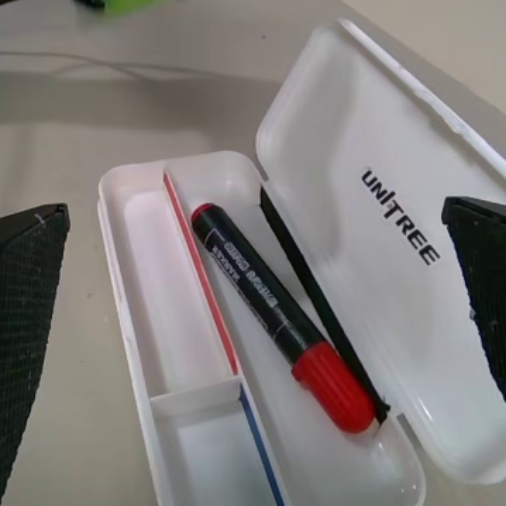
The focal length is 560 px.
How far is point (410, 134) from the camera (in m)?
0.217
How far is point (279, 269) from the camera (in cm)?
26.7
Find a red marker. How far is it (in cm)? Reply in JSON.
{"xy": [320, 369], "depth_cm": 21.0}
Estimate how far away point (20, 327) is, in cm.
7.7
